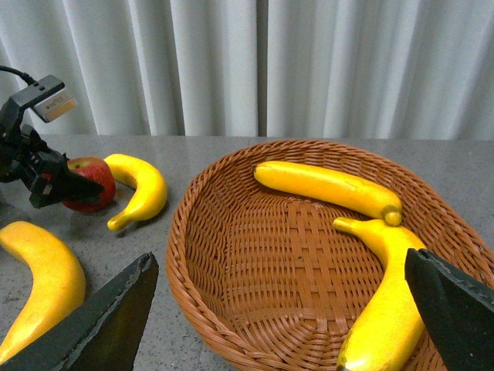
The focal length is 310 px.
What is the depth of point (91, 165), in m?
0.38
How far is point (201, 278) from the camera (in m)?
0.25
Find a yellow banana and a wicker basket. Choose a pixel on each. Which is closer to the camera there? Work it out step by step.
Yellow banana: at (357, 193), depth ≈ 34.0 cm
Wicker basket: at (273, 286), depth ≈ 27.4 cm
Depths: 27.4 < 34.0
Closer: wicker basket
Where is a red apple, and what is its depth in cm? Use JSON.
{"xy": [93, 168], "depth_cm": 37.7}
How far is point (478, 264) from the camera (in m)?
0.23
